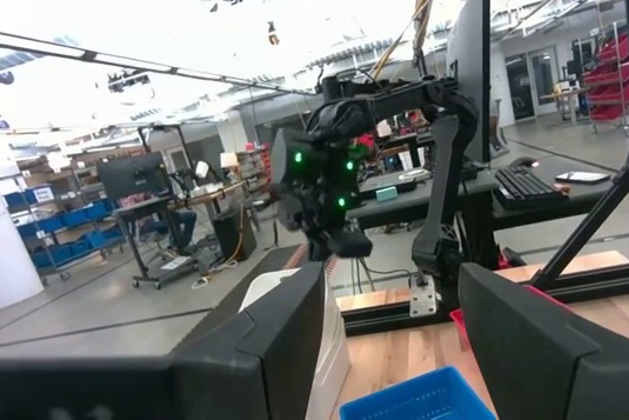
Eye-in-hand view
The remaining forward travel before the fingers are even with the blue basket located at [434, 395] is 269 mm.
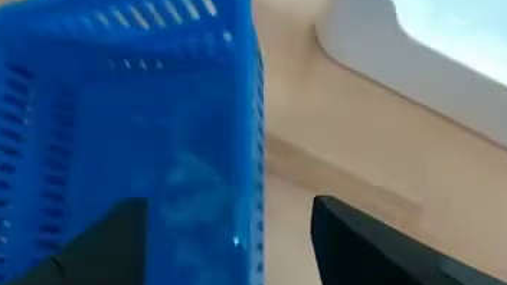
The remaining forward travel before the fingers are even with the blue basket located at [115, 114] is 103 mm.
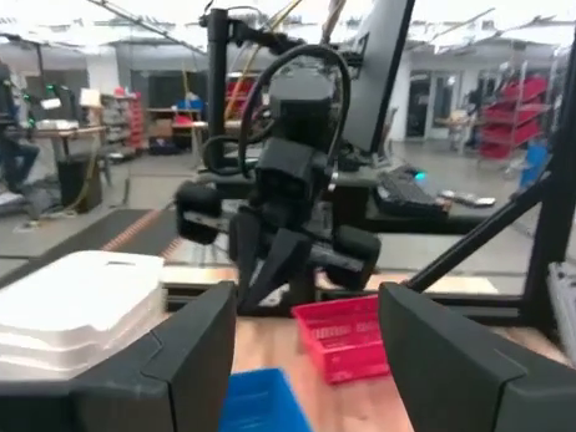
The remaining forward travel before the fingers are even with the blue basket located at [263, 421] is 214 mm.
